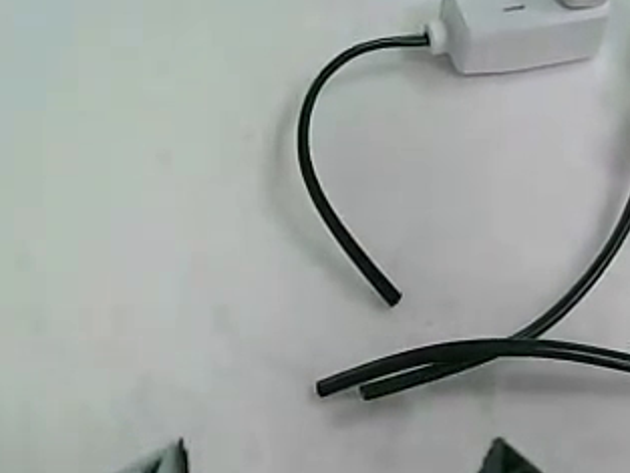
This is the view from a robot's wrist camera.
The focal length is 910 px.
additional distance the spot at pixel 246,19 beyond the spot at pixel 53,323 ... 7.6 cm
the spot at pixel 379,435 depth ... 23.5 cm
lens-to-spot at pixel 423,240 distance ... 27.2 cm
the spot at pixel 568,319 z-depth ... 25.6 cm
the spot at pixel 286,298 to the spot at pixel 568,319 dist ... 7.8 cm
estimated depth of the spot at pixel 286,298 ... 26.0 cm
